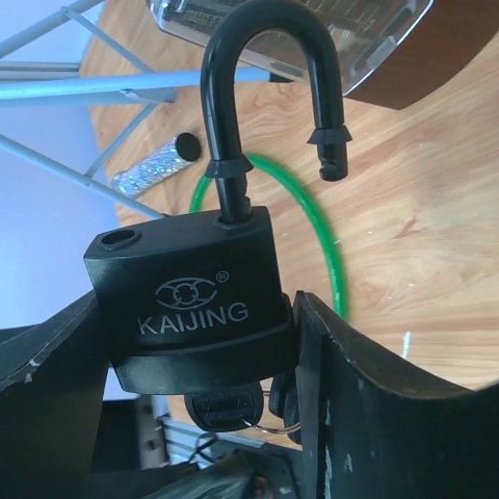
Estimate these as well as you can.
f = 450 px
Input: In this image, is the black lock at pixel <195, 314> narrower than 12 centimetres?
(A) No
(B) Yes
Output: (B)
